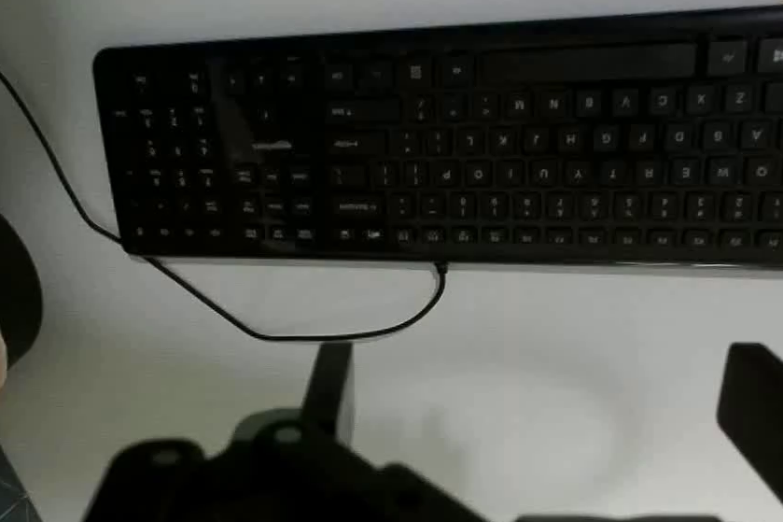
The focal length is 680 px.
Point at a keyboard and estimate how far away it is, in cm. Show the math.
Pixel: (625, 138)
Edges: (481, 25), (493, 261)
Span in pixels = sqrt((493 - 481)^2 + (261 - 25)^2) = 236 px
Physical span ≈ 13.5 cm
Depth = focal length * physical span / span in pixels = 680 * 13.5 / 236 = 38.9 cm
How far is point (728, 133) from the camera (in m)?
0.36
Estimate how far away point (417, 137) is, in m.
0.41
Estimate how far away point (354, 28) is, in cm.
40.9
